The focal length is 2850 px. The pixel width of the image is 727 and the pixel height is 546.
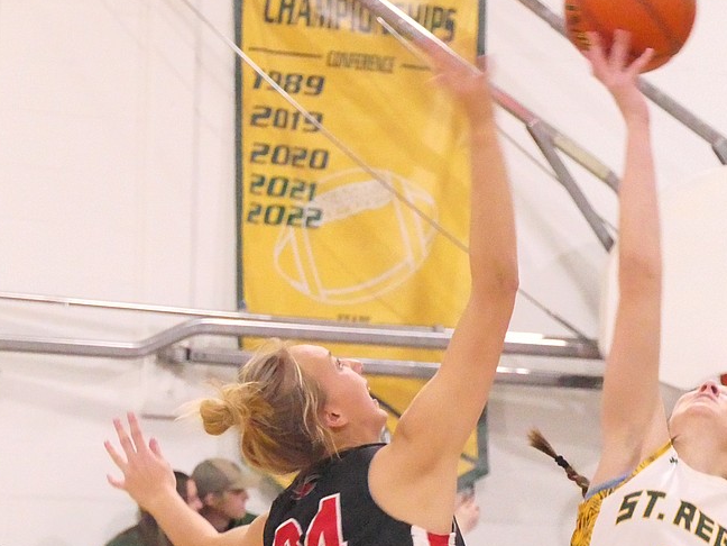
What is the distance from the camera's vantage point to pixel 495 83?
512 inches

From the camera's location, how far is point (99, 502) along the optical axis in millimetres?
12114

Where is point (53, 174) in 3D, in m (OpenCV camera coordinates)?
(-1.33, -0.42, 12.27)

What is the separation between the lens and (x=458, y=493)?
1278 cm

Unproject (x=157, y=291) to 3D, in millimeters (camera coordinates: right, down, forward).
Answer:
(-899, 81, 12488)

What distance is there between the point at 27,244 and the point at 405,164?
1.81 meters

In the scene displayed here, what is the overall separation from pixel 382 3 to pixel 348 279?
5.09ft

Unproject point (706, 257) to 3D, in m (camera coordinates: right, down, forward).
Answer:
(1.37, -0.06, 11.33)

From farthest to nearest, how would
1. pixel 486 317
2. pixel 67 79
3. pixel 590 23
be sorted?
pixel 67 79, pixel 590 23, pixel 486 317

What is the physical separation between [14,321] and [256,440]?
690 cm

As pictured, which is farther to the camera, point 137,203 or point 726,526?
point 137,203

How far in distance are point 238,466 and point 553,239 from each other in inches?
91.0

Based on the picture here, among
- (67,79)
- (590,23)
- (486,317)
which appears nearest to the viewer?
(486,317)

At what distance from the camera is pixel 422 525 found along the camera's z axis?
4.94 metres

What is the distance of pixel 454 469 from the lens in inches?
195

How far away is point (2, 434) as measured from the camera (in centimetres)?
1199

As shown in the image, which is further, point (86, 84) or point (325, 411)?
point (86, 84)

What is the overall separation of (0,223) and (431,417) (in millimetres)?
7508

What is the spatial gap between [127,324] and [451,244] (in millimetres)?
1579

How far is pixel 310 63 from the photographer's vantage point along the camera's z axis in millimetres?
12779

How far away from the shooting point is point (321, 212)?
1276cm

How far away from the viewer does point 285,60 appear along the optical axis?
12728 millimetres
